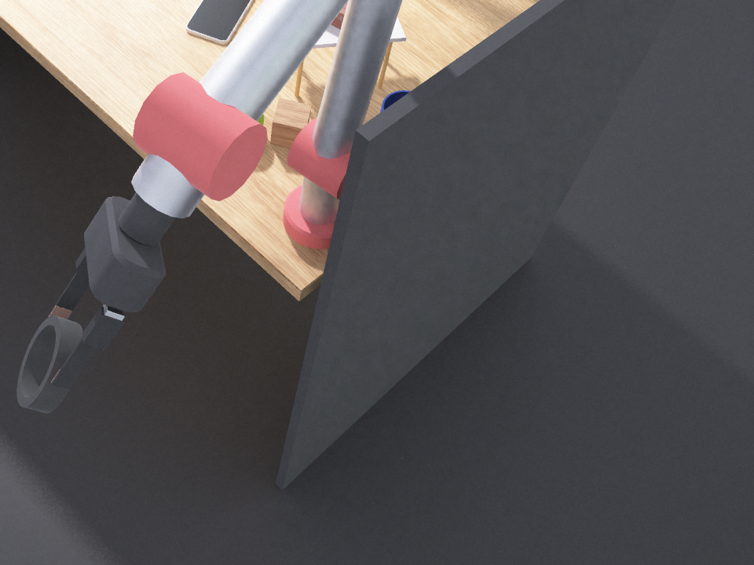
<question>The cube near (289, 122) closer than 0.8 m to the lens? Yes or no?</question>
<answer>No</answer>
<question>Kindly provide the distance between pixel (111, 50) and the cube near (289, 122).</question>
<answer>0.34 m</answer>
<question>Which is the more faraway one, pixel (180, 236) or pixel (631, 184)?</question>
<answer>Pixel (631, 184)</answer>
<question>How far back from the lens is pixel (735, 164)?</question>
<answer>2.67 m</answer>
<question>For this image, determine the depth of pixel (316, 198).</question>
<answer>1.31 m</answer>
